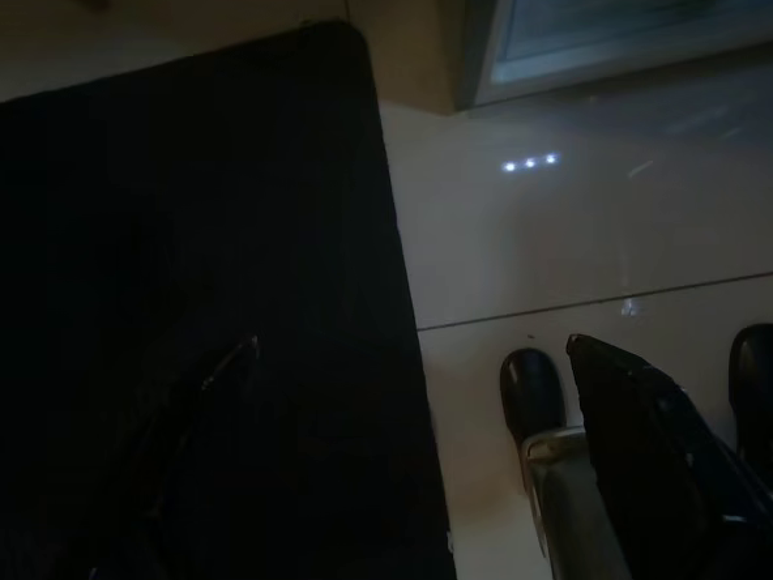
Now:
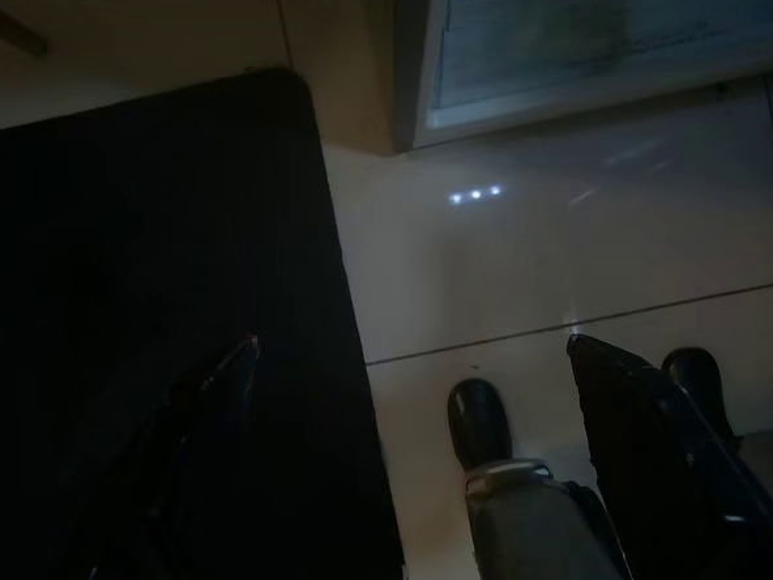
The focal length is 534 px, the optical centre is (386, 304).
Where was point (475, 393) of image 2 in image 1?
[529, 363]
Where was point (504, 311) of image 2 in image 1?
[564, 279]
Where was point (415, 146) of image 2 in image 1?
[477, 104]
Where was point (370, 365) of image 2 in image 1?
[422, 330]
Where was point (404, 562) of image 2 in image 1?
[449, 529]
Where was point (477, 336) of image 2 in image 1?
[534, 304]
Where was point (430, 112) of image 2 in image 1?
[496, 66]
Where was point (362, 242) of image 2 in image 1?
[417, 204]
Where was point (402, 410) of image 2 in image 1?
[453, 378]
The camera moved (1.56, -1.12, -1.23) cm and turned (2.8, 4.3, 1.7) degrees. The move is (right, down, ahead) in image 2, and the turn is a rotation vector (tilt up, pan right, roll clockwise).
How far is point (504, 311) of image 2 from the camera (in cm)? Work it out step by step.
Match in image 1: (564, 279)
Lens distortion: small
Corrected for the turn = (564, 279) rotated by (-2.8, -4.3, -1.7) degrees = (520, 301)
Shift in x = 520 - 504 = 16 px
Pixels from centre = 520 - 386 = 134 px
Depth = (focal length · move right - pixels from centre · move ahead) / shift = (534 · 1.56 - 134 · (-1.23)) / 16 = (833.04 - (-164.82)) / 16 = 997.86 / 16 = 62.4 cm
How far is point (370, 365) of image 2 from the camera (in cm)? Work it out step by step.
Match in image 1: (422, 330)
Lens distortion: small
Corrected for the turn = (422, 330) rotated by (-2.8, -4.3, -1.7) degrees = (383, 356)
Shift in x = 383 - 370 = 13 px
Pixels from centre = 383 - 386 = -3 px
Depth = (focal length · move right - pixels from centre · move ahead) / shift = (534 · 1.56 - (-3) · (-1.23)) / 13 = (833.04 - 3.69) / 13 = 829.35 / 13 = 63.8 cm
